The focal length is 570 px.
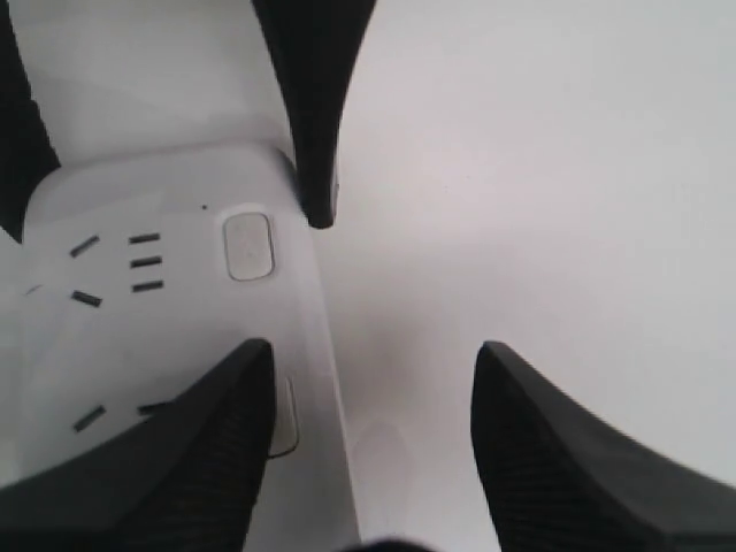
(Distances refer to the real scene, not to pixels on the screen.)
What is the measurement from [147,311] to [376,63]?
114 mm

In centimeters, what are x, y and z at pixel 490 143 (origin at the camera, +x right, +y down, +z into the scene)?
(4.1, -3.6, 18.7)

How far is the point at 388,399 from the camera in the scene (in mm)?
158

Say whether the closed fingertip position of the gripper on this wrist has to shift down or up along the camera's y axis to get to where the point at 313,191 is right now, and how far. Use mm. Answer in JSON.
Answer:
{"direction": "up", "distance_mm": 48}

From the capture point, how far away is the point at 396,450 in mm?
154

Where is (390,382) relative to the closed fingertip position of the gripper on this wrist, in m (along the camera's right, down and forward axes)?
(0.005, 0.003, 0.040)

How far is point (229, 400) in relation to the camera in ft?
0.291

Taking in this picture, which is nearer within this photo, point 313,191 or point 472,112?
point 313,191

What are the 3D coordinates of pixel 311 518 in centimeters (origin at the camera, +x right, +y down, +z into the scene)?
(-1.2, 5.8, 12.3)

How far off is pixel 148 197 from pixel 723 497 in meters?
0.132

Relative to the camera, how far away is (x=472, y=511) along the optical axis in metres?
0.150

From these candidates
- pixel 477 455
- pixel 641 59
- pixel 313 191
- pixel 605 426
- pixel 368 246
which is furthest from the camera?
pixel 641 59

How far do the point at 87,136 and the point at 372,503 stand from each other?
0.139m

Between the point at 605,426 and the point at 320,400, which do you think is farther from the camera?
the point at 320,400

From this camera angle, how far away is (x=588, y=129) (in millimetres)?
190

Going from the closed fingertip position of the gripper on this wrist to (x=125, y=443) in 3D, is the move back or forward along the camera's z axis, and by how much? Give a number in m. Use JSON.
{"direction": "back", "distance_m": 0.045}

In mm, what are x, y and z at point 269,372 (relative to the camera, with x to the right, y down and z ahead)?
(-20, 24, 114)

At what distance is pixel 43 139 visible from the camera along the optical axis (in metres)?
0.152

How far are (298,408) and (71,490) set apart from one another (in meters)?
0.071

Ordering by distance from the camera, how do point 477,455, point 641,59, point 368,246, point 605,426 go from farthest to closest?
point 641,59 > point 368,246 > point 477,455 > point 605,426

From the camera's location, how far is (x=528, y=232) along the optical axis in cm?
17.7

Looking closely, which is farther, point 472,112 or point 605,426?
point 472,112

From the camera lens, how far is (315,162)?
0.429 feet

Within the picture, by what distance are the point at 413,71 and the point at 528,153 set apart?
0.048m

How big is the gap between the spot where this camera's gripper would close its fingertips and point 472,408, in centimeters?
2.0

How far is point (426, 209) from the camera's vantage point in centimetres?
17.8

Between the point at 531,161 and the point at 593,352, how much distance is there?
0.063 m
